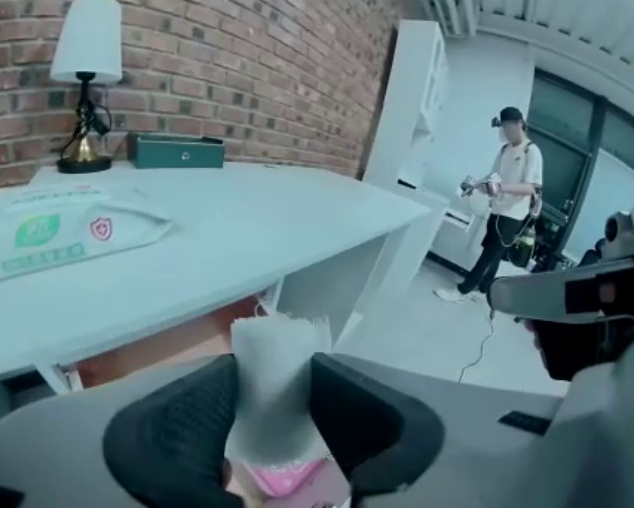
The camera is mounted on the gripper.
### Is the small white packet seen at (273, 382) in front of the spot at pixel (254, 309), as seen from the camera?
yep

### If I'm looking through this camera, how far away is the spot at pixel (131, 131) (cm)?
Somewhere near 45.0cm.

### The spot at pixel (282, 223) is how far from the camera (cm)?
Its depth is about 33.3cm.

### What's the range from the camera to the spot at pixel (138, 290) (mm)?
The depth is 137mm.

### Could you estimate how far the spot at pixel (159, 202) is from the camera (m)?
It's about 0.279m away.

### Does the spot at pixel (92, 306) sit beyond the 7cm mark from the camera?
yep

